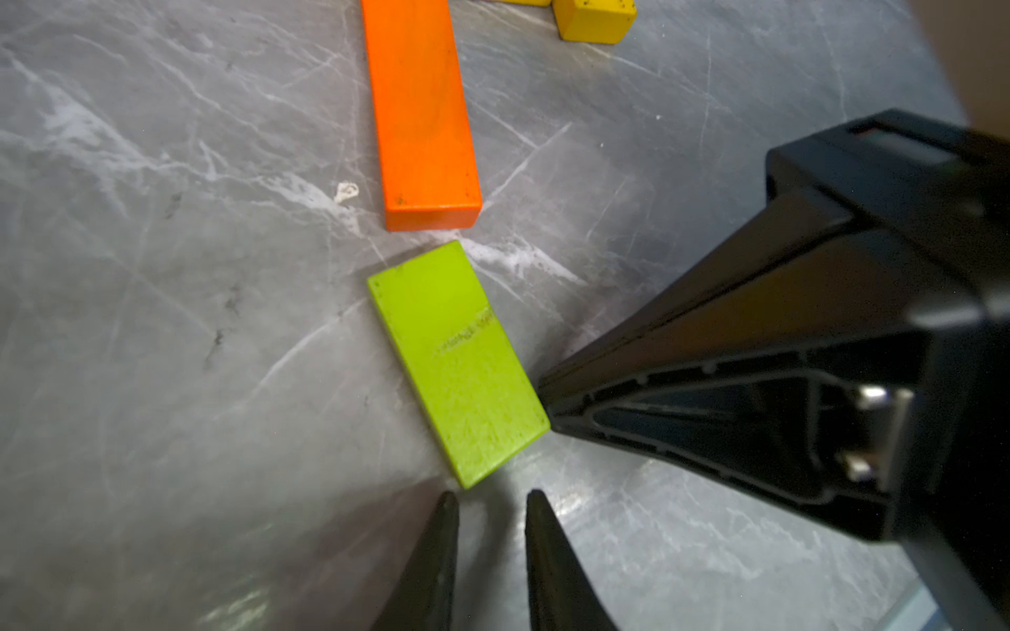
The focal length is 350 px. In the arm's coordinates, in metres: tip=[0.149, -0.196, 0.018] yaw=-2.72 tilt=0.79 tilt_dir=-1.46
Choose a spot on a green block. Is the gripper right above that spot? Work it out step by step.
Green block: at (459, 360)
Going straight down, the gripper lands at: (486, 501)
Error right in the picture ≈ -0.011 m
Error up in the picture ≈ 0.037 m
Picture right, in the arm's axes = (cos(yaw), sin(yaw)) = (cos(-2.72), sin(-2.72)) = (-0.912, -0.409)
Picture up, in the arm's axes = (-sin(yaw), cos(yaw)) = (0.409, -0.912)
Move = error right * picture right + error up * picture up = -0.011 * (-0.912, -0.409) + 0.037 * (0.409, -0.912) = (0.025, -0.029) m
Target = tip + move = (0.149, -0.196) + (0.025, -0.029) = (0.174, -0.225) m
Length of the move = sqrt(0.025^2 + (-0.029)^2) = 0.038 m
Lined up (within 0.02 m)? 0.038 >= 0.02, so no
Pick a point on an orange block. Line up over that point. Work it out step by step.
Orange block: at (421, 110)
Going straight down, the gripper lands at: (486, 501)
Error right in the picture ≈ -0.026 m
Error up in the picture ≈ 0.108 m
Picture right, in the arm's axes = (cos(yaw), sin(yaw)) = (cos(-2.72), sin(-2.72)) = (-0.912, -0.409)
Picture up, in the arm's axes = (-sin(yaw), cos(yaw)) = (0.409, -0.912)
Move = error right * picture right + error up * picture up = -0.026 * (-0.912, -0.409) + 0.108 * (0.409, -0.912) = (0.068, -0.088) m
Target = tip + move = (0.149, -0.196) + (0.068, -0.088) = (0.217, -0.284) m
Length of the move = sqrt(0.068^2 + (-0.088)^2) = 0.111 m
Lined up to begin with (within 0.02 m)? 0.111 >= 0.02, so no
